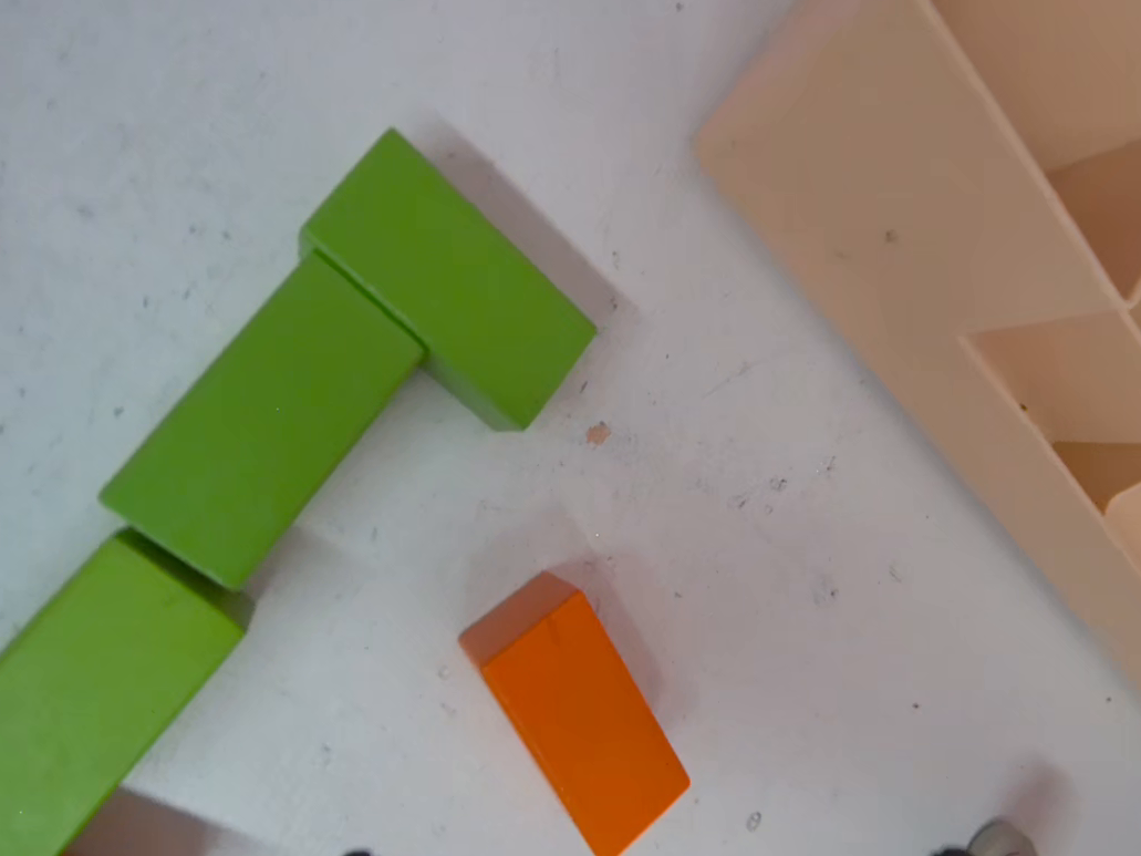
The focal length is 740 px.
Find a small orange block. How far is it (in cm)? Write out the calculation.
Pixel: (576, 714)
Edge pixels: (526, 750), (636, 681)
Apparent size = √((636 - 526)² + (750 - 681)²) = 130 px
Actual size ≈ 3.0 cm
Depth = focal length × actual size / apparent size = 740 × 3.0 / 130 = 17.1 cm
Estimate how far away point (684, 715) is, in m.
0.226
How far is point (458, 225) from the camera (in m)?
0.163
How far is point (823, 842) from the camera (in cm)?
25.1
